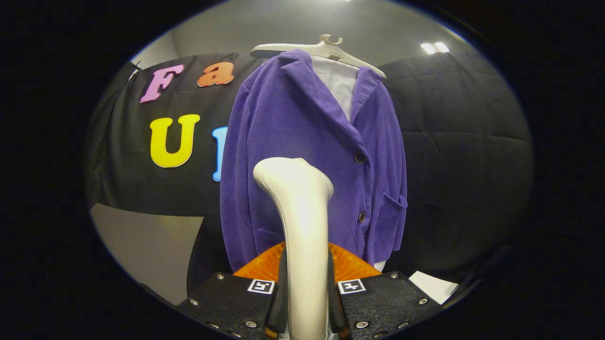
Question: From the camera's point of view, which is nearer: the spot at pixel (264, 78) or the spot at pixel (313, 263)?
Answer: spot at pixel (313, 263)

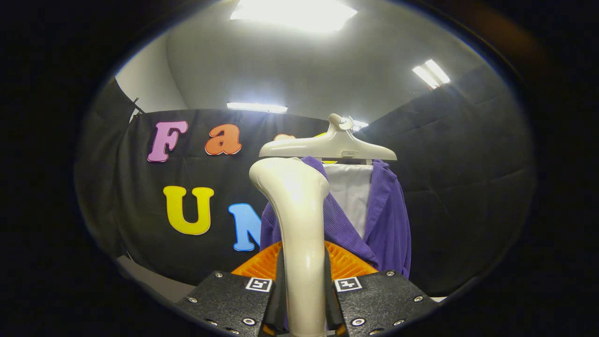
Question: From the camera's point of view, which is nearer: the spot at pixel (317, 259) or the spot at pixel (201, 113)?
Answer: spot at pixel (317, 259)

